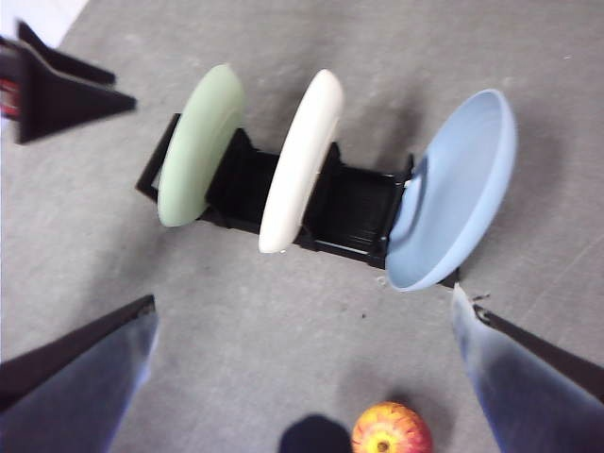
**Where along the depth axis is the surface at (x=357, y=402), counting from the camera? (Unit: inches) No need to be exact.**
That's 17 inches.

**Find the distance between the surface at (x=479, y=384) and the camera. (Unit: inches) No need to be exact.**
Somewhere near 5 inches.

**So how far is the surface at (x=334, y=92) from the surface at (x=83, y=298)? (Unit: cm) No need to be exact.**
My estimate is 46 centimeters.

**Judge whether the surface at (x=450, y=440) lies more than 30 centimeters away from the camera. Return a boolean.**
True

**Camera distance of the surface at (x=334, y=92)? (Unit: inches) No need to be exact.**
The depth is 15 inches.

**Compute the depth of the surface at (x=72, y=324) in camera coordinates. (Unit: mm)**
Around 581 millimeters.

